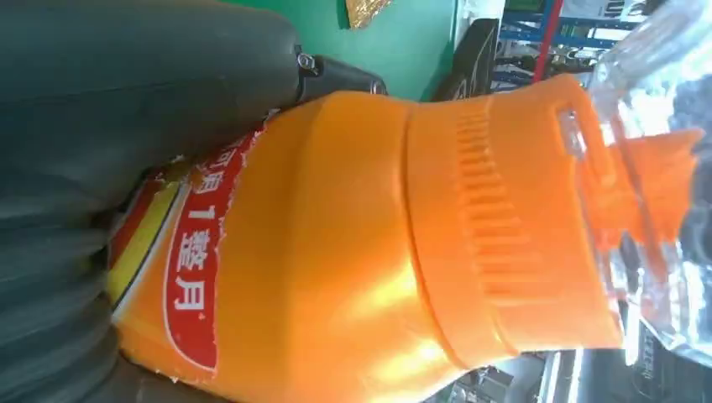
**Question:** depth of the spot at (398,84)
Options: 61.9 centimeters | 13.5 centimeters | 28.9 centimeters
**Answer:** 61.9 centimeters

